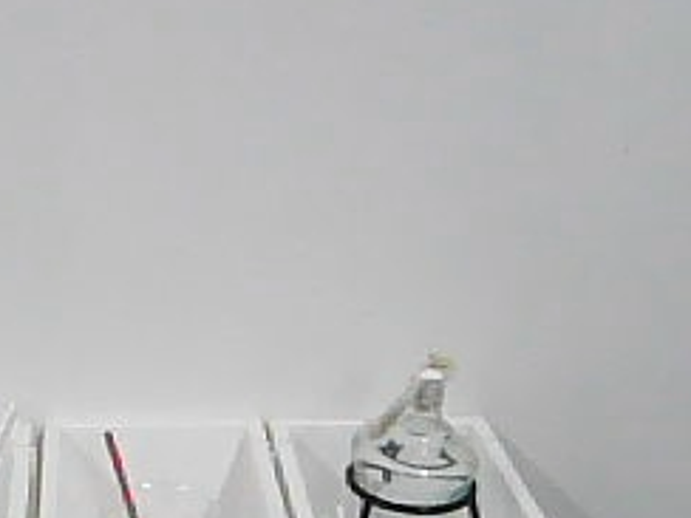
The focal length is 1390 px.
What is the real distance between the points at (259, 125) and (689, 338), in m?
0.348
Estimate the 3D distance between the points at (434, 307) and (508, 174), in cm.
10.1
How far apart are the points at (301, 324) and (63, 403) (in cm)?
17.4
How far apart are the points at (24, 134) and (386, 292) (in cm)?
26.5
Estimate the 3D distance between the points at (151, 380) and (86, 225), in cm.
12.1
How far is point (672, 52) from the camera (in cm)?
90.1
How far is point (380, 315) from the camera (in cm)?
95.6
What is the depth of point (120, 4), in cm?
86.4
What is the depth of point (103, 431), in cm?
97.8
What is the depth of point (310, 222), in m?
0.928
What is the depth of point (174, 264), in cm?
93.9
